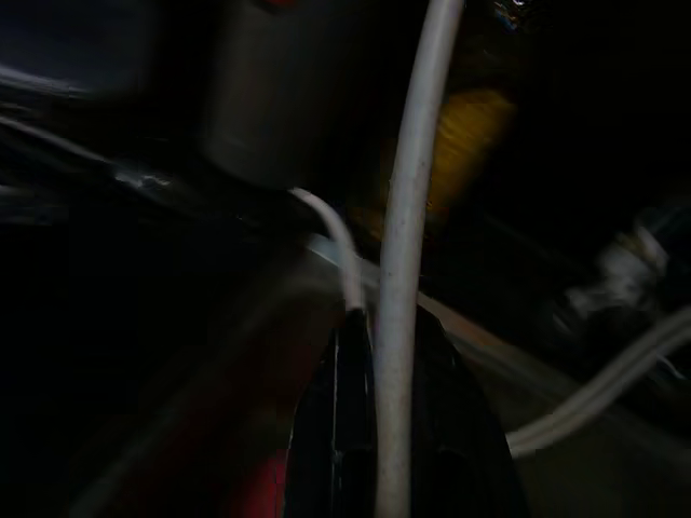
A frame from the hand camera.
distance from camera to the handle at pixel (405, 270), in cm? That's 7.6 cm.
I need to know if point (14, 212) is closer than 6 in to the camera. No
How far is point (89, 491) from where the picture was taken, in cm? About 17.3 cm.
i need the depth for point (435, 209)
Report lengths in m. Estimated at 0.409 m.
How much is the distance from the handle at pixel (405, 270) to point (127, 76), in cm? Roughly 43.2 cm in a straight line.
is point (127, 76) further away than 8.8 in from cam Yes
